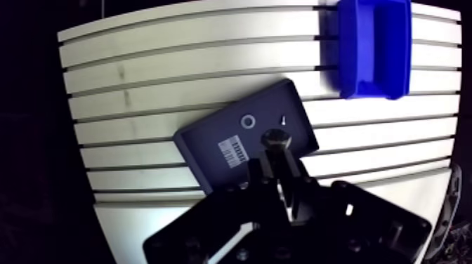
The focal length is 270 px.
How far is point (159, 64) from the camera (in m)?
0.42
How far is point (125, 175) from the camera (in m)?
0.48
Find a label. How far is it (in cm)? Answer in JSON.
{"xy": [232, 150], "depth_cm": 45.5}
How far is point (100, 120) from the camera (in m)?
0.45
